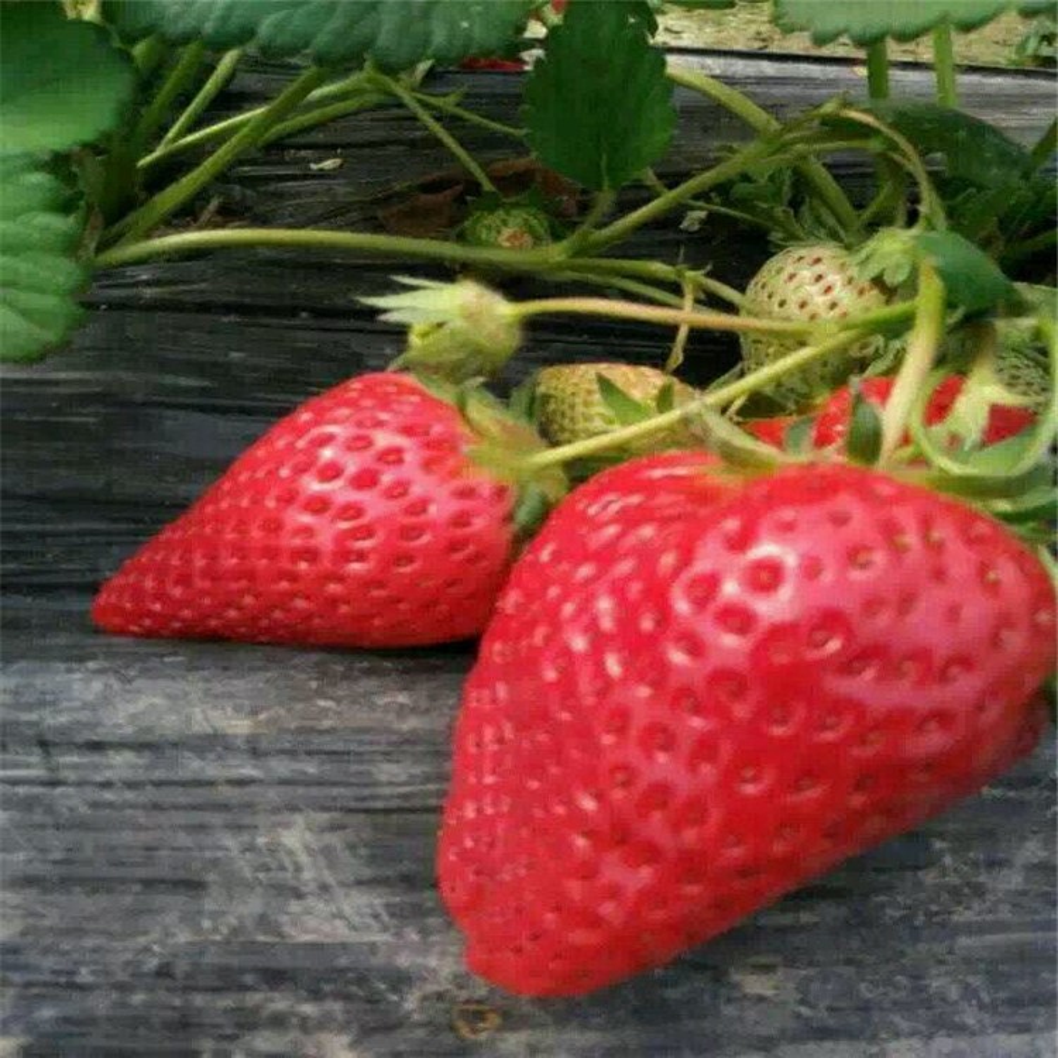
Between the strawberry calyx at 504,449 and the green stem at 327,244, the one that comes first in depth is the strawberry calyx.
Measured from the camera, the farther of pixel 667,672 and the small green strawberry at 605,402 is the small green strawberry at 605,402.
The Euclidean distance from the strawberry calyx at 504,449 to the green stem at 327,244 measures 2.9 in.
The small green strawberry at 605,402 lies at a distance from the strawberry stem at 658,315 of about 0.6 in.
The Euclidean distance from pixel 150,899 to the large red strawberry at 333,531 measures 2.1 in.
